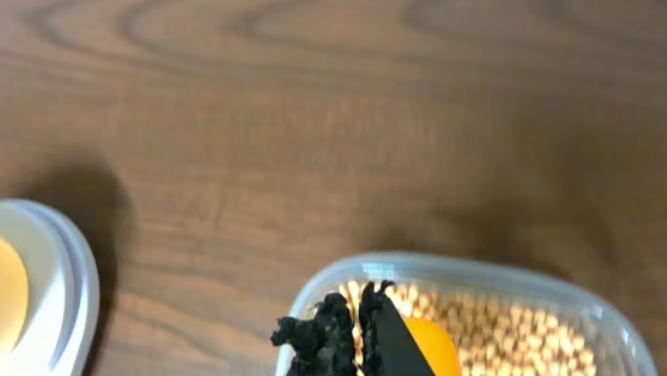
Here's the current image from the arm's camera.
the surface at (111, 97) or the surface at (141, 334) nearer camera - The surface at (141, 334)
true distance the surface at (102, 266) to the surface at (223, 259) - 9.2cm
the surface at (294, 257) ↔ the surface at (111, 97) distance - 20.3cm
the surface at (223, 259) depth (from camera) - 31.1cm
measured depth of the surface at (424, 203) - 29.3cm
